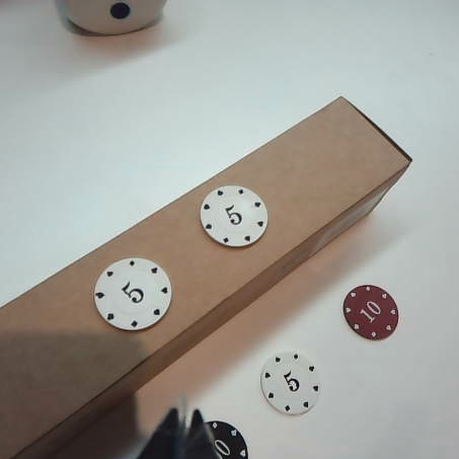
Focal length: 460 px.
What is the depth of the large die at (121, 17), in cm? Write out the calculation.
Actual size ≈ 7.2 cm
Edges: (69, 17), (158, 17)
Apparent size = 158 - 69 = 89 px
Distance = focal length · actual size / apparent size = 460 · 7.2 / 89 = 37.2 cm
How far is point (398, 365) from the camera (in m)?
0.309
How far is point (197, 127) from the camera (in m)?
0.363
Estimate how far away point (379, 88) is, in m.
0.402
